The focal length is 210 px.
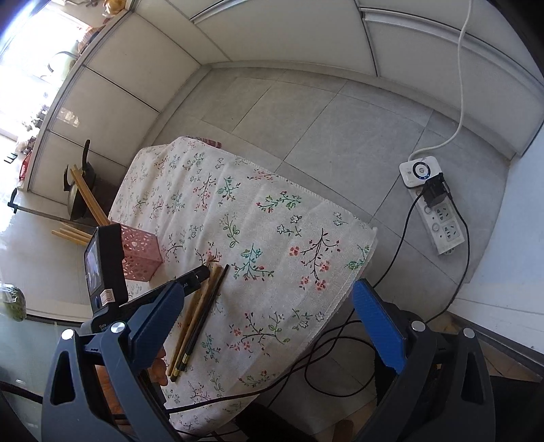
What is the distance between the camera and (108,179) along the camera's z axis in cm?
103.2

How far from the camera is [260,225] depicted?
24.3 cm

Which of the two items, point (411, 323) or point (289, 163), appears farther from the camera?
point (289, 163)

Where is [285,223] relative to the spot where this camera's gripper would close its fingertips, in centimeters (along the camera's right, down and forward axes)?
(1.7, -3.7, 9.8)

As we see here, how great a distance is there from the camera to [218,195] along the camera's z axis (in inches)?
11.49

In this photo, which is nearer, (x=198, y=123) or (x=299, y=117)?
(x=299, y=117)

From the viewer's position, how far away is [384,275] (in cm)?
38.4

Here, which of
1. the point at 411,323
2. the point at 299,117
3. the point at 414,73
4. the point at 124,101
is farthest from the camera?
the point at 124,101

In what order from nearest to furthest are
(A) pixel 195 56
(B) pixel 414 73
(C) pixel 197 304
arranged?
1. (C) pixel 197 304
2. (B) pixel 414 73
3. (A) pixel 195 56

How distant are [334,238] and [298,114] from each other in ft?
1.812

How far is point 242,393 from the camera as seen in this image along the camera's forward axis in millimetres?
199

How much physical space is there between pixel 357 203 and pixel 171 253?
1.313 feet

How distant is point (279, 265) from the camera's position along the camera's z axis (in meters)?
0.221

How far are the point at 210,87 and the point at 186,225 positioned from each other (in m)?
1.057

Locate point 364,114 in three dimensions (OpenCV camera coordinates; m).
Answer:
(0.271, -0.310, 0.488)

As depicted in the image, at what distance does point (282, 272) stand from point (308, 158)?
41.4cm

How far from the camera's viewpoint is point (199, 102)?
3.231 feet

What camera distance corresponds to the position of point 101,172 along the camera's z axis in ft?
3.174

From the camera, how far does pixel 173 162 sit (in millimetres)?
398

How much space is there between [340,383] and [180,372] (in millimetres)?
349

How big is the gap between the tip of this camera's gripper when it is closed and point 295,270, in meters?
0.085

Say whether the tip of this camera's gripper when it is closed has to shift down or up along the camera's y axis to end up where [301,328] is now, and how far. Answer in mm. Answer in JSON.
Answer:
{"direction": "down", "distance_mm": 68}

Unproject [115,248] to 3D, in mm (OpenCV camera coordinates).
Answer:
(-146, 23, 161)

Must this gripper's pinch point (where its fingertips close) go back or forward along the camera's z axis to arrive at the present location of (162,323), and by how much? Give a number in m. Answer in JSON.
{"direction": "back", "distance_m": 0.049}

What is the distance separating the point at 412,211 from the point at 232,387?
0.461 m

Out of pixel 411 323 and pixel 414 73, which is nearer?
pixel 411 323

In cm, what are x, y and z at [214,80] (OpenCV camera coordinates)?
(-32.0, -85.3, 99.2)
